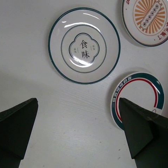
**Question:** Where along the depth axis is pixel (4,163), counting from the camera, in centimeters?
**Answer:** 8.8

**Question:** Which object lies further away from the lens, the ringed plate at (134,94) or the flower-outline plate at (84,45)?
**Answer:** ringed plate

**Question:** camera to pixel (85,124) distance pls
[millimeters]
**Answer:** 369

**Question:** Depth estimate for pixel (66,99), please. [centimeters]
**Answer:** 34.6

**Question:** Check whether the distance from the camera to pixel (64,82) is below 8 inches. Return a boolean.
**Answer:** false

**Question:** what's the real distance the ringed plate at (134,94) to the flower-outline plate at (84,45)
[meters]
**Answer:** 0.200

